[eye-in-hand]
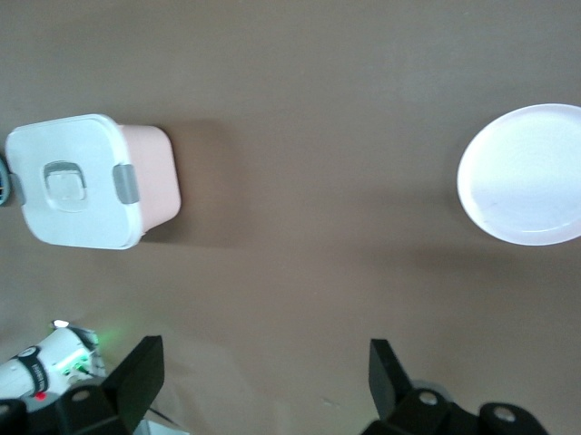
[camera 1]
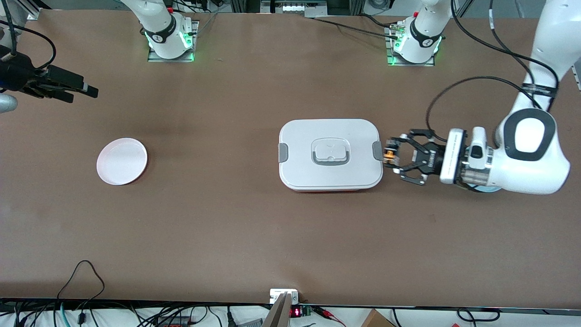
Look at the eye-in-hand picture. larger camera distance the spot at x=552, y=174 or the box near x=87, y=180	box near x=87, y=180
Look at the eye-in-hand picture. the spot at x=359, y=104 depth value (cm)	54.1
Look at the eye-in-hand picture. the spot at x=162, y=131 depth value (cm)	71.7
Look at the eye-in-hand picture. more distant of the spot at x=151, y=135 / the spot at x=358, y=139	spot at x=151, y=135
